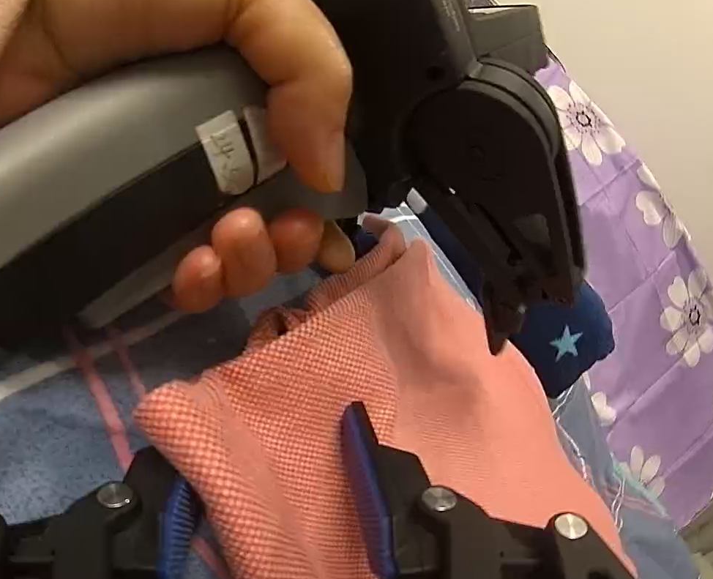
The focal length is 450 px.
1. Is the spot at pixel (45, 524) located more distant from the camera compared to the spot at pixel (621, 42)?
No.
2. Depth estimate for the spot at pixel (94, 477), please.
74 mm.
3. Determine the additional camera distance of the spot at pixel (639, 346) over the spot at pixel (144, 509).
902 mm.
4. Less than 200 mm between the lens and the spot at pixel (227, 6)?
Yes.
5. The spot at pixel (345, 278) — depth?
162 mm.
